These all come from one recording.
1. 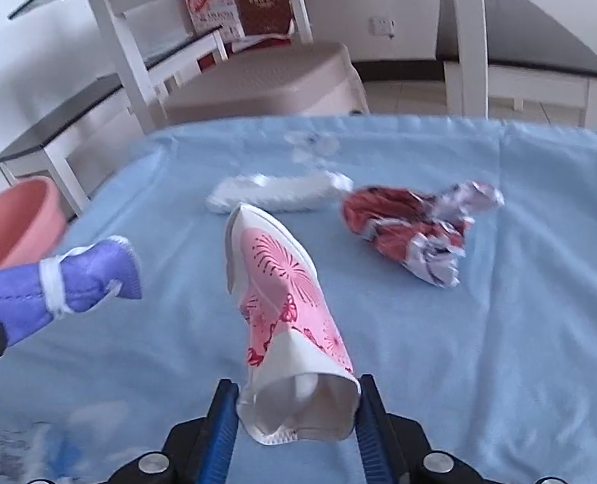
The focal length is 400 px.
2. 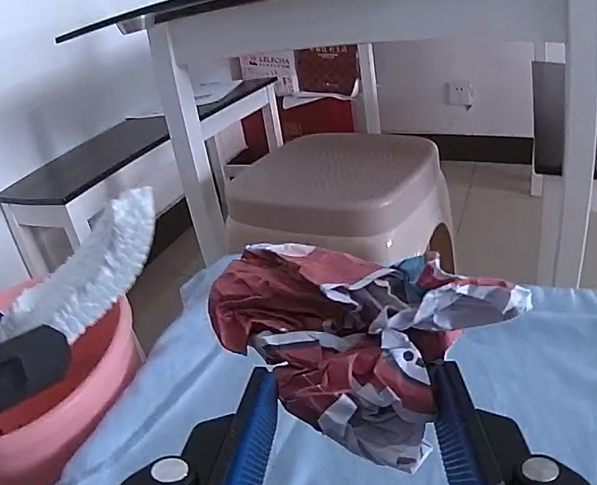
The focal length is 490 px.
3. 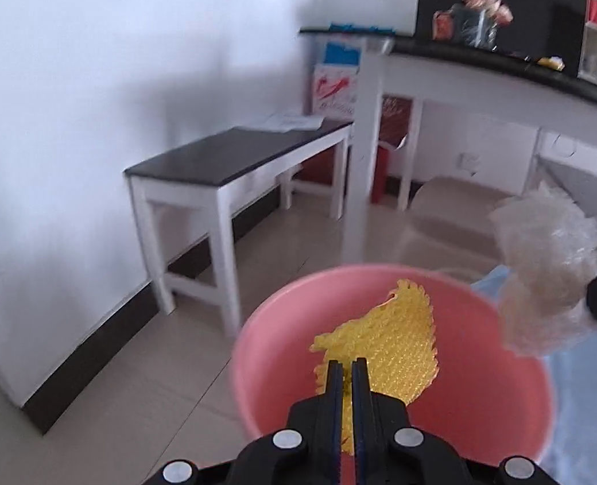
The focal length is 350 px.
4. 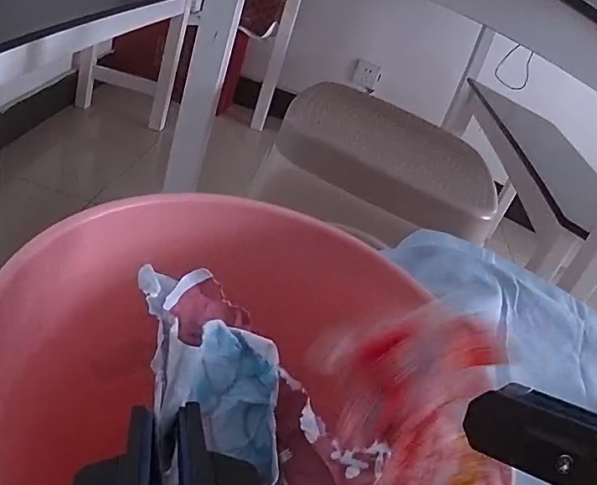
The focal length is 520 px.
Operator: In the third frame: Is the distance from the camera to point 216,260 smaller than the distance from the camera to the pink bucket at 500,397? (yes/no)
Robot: No
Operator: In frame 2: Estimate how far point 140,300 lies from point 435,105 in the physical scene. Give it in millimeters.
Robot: 1275 millimeters
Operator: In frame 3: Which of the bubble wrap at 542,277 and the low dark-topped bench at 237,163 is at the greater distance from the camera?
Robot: The low dark-topped bench
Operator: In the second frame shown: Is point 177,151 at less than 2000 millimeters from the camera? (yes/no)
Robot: Yes
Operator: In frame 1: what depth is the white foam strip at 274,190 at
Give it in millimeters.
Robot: 273 millimeters
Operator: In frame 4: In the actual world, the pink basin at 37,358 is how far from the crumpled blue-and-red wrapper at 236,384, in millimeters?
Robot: 123 millimeters
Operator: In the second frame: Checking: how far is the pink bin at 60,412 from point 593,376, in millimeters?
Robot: 362 millimeters
